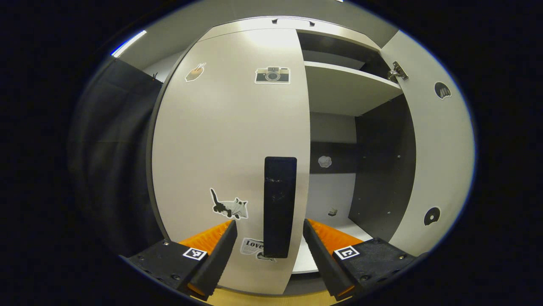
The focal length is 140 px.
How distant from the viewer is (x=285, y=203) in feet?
0.432

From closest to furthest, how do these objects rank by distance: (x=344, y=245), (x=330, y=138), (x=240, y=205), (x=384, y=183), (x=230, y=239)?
1. (x=344, y=245)
2. (x=230, y=239)
3. (x=240, y=205)
4. (x=384, y=183)
5. (x=330, y=138)

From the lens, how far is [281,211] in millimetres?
132

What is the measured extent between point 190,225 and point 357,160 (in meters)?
0.540

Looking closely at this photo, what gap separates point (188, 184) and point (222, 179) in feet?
0.202

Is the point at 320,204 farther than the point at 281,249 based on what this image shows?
Yes

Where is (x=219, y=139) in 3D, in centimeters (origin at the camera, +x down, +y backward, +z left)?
(-2.3, -17.3, 6.8)

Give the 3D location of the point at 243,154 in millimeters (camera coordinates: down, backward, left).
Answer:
(-1, -170, 34)

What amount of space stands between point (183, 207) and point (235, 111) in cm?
19.1

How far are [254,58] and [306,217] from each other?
574mm

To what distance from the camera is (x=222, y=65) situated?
0.180 m

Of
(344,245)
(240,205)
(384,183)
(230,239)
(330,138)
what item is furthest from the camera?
(330,138)

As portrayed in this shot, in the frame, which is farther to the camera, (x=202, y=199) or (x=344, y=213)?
(x=344, y=213)

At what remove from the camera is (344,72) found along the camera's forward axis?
18.8cm

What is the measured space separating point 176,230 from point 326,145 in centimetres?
51.6

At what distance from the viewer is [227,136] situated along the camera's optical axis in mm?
172

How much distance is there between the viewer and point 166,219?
17.8cm

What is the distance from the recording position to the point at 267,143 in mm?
169

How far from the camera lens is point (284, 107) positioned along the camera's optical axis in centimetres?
16.9

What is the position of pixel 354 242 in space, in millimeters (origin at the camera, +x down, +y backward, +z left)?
(82, -73, -69)

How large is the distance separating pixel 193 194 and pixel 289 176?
14.9 cm

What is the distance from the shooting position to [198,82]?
0.180 metres

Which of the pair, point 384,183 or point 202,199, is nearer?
point 202,199
